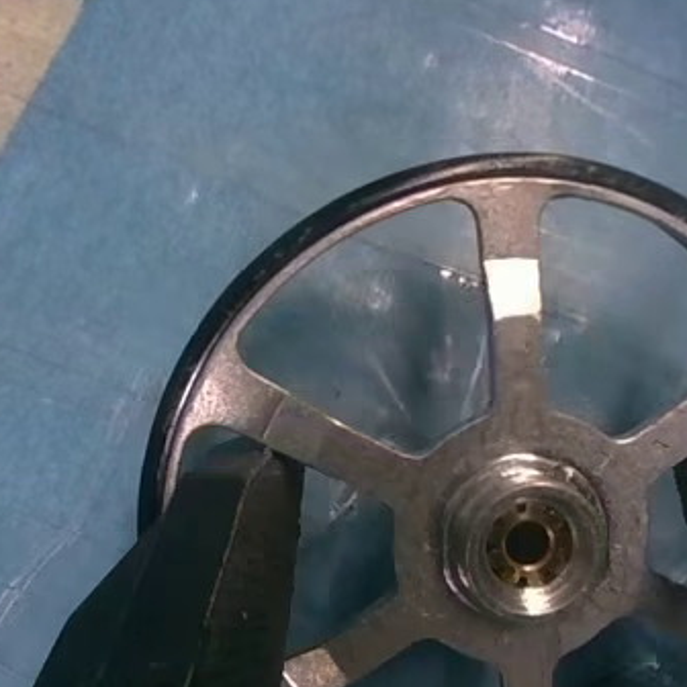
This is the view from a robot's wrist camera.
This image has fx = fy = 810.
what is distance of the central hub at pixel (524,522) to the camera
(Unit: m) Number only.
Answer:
0.088
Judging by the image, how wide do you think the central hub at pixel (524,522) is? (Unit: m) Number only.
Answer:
0.018
